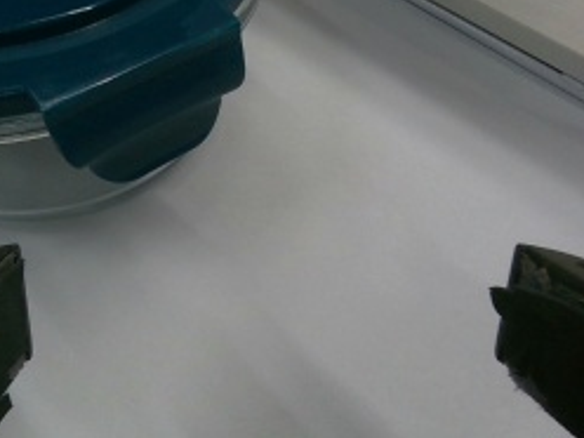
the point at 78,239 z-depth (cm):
15.6
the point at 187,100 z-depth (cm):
11.8
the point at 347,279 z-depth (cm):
16.3
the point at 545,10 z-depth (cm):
23.0
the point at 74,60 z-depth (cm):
10.7
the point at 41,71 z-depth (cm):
10.4
